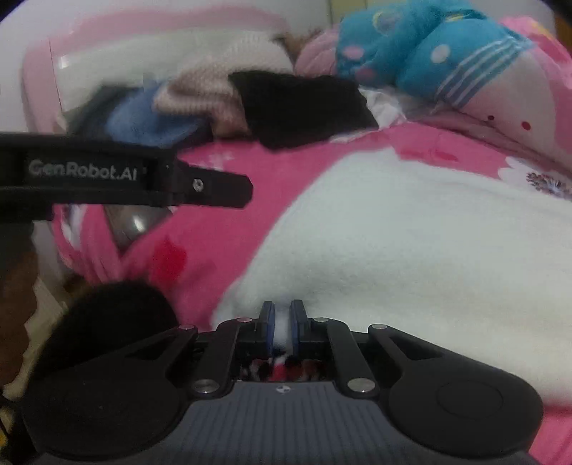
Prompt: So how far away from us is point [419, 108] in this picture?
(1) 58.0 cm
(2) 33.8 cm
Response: (1) 58.0 cm

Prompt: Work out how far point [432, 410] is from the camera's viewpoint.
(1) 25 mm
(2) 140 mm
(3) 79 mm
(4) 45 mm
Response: (4) 45 mm

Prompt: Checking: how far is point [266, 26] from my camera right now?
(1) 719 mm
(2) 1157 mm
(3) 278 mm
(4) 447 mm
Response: (2) 1157 mm

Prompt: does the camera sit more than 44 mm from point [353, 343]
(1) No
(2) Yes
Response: (2) Yes

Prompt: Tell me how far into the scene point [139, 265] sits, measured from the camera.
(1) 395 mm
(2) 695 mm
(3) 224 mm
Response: (3) 224 mm

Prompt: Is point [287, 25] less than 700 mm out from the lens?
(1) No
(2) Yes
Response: (1) No

